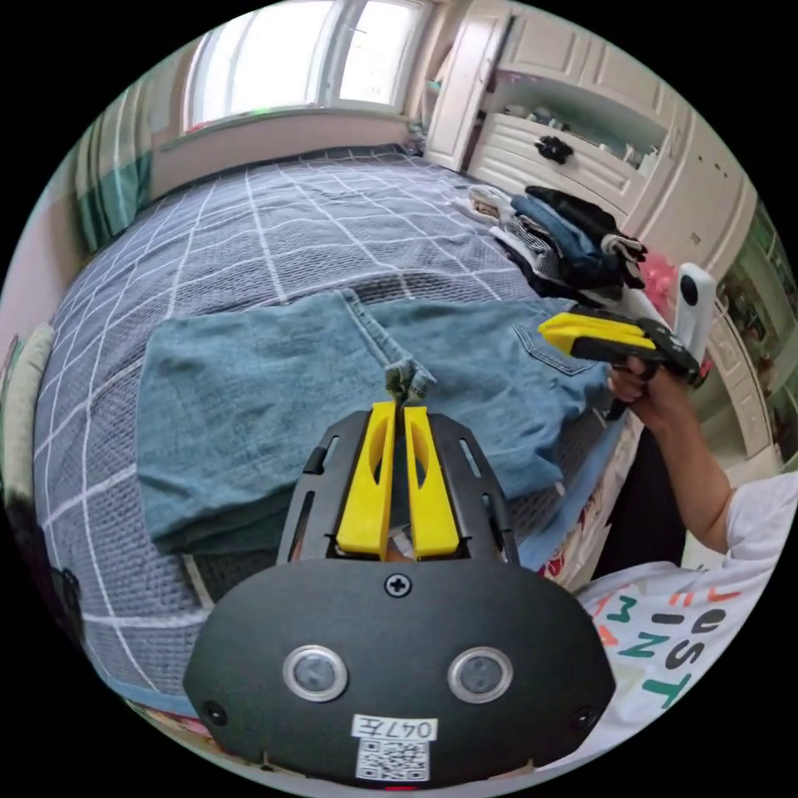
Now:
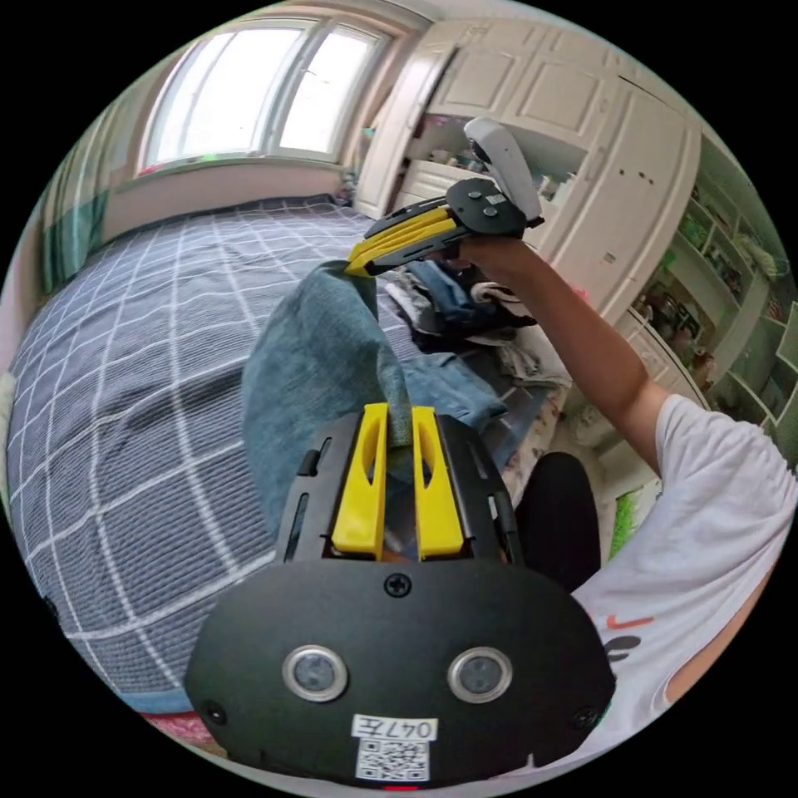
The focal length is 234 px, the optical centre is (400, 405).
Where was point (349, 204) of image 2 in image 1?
[420, 154]
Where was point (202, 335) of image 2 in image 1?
[304, 254]
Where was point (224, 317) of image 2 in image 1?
[326, 239]
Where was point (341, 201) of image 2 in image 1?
[410, 151]
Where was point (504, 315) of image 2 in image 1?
[622, 273]
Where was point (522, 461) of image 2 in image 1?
[633, 422]
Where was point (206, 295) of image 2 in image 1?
[297, 221]
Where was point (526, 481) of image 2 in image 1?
[636, 443]
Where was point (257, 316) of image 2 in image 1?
[364, 241]
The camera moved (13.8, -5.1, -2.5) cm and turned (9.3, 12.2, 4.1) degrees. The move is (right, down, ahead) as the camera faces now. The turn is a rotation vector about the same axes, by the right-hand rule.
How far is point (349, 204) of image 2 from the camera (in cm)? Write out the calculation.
In image 1: (420, 154)
Lens distortion: too large to triangulate
Depth ≈ 125.5 cm
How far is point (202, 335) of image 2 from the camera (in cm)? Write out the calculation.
In image 1: (304, 254)
Lens distortion: too large to triangulate
Depth ≈ 34.6 cm
